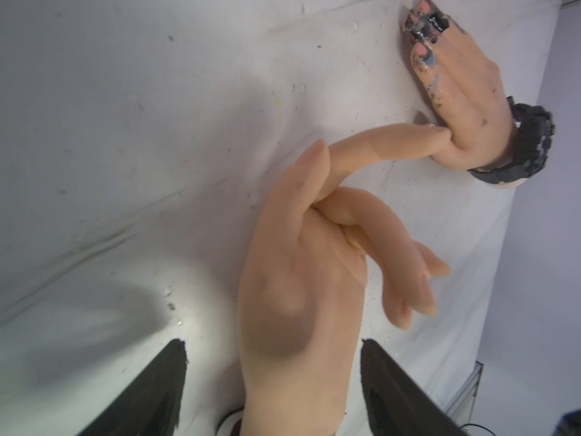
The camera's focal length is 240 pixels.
Robot, how far forward along the tool axis is the black watch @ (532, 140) from your fingertips? Report lengths in mm. Roughly is fine.

Approximately 163 mm.

is the black watch more right than the gripper fingers

Yes.

